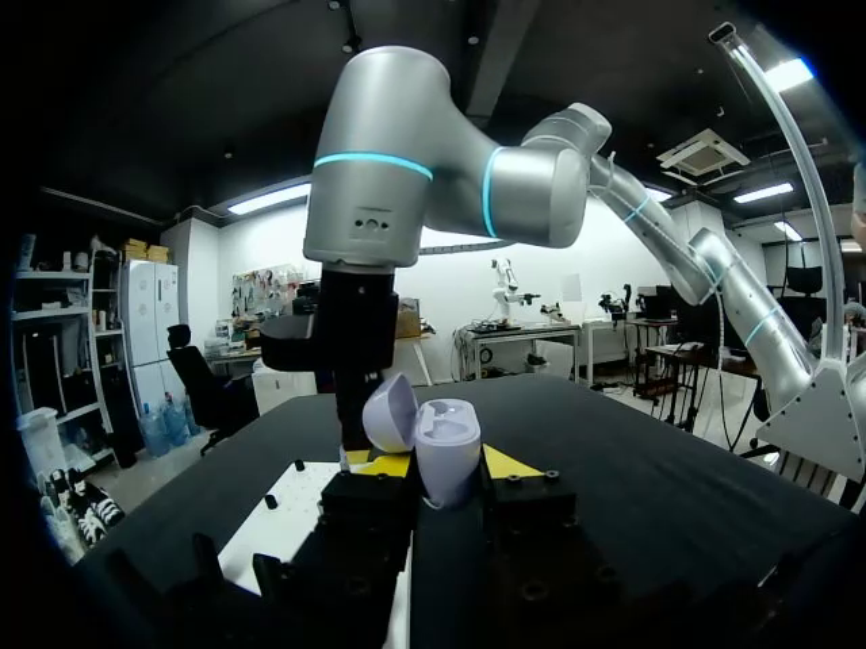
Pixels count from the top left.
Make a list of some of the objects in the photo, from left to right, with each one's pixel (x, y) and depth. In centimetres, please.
1. white board: [279, 533], 16.7 cm
2. cardboard box: [407, 317], 247.6 cm
3. black computer monitor: [661, 306], 232.1 cm

